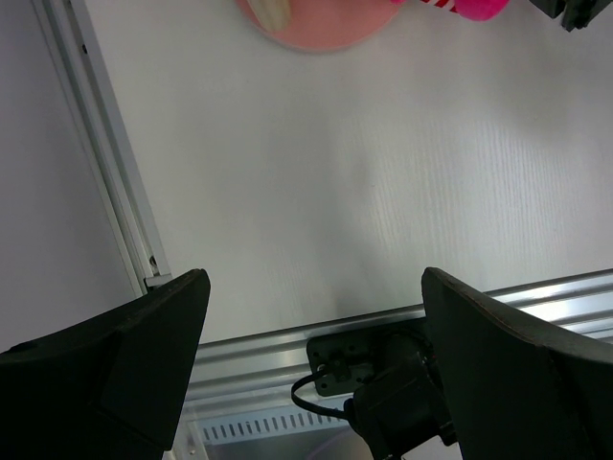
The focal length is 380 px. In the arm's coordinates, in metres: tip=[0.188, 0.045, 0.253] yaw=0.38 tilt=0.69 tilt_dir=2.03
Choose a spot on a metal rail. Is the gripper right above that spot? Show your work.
Metal rail: pixel (268, 340)
Where the gripper would land: (332, 207)
Offset right in the image ≈ -0.071 m
Offset up in the image ≈ -0.151 m
Image right, in the arm's axes = (cos(yaw), sin(yaw)) = (cos(0.38), sin(0.38)) = (0.929, 0.371)
Image up, in the arm's axes = (-sin(yaw), cos(yaw)) = (-0.371, 0.929)
Move = offset right × image right + offset up × image up = -0.071 × (0.929, 0.371) + (-0.151) × (-0.371, 0.929) = (-0.010, -0.167) m
Goal = tip + move = (0.188, 0.045) + (-0.010, -0.167) = (0.178, -0.122) m
Length of the move = √((-0.010)² + (-0.167)²) = 0.167 m
Lined up (within 0.02 m)? 0.167 ≥ 0.02, so no
